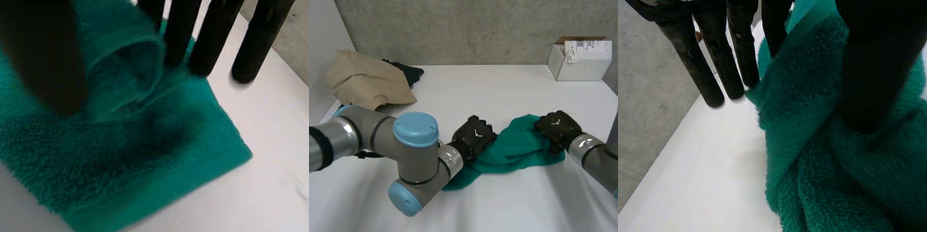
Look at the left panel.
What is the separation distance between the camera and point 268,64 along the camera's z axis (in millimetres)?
509

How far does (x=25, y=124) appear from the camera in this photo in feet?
0.489

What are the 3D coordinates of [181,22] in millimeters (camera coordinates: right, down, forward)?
(15, -52, 144)

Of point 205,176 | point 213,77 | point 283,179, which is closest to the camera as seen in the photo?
point 205,176

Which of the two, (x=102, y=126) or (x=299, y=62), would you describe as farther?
(x=299, y=62)

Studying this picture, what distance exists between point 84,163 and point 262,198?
0.550 feet

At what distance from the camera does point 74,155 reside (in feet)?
0.508

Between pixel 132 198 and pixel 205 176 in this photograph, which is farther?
pixel 205 176

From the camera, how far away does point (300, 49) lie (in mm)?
579

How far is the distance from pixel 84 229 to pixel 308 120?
1.415ft

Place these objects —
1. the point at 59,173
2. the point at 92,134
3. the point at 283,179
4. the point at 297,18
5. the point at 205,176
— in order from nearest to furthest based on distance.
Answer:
1. the point at 59,173
2. the point at 92,134
3. the point at 205,176
4. the point at 283,179
5. the point at 297,18

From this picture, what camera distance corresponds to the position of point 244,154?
0.847ft

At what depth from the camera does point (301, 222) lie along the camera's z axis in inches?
9.99

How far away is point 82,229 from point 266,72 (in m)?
0.424

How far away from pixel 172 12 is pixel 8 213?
129 mm

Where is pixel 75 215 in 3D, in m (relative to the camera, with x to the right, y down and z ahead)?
(-0.041, 0.051, 0.138)

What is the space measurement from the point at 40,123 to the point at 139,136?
69mm

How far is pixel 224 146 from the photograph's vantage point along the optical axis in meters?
0.239

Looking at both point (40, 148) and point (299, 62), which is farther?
point (299, 62)

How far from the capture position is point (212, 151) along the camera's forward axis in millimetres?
226

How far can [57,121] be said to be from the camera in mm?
161

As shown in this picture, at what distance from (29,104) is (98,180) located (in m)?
0.061

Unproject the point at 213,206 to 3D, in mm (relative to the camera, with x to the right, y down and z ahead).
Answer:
(44, 67, 199)
